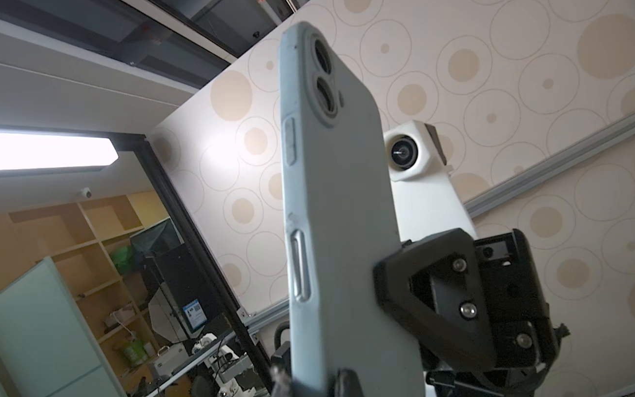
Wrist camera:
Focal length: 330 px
(1) Is the pale blue-grey phone case @ <339, 217> nearer to the camera than the point at <553, 122>, or the other way round?
Solution: the pale blue-grey phone case @ <339, 217>
(2) distance camera the point at <399, 110>
Solution: 684 millimetres
(3) Estimate how far from the lens the point at <260, 235> is.
Solution: 776 millimetres
(4) distance camera the point at <626, 351>
Solution: 652 millimetres
(5) I'd like to know which is nearer the camera: the point at <333, 261> or the point at <566, 146>.
Solution: the point at <333, 261>
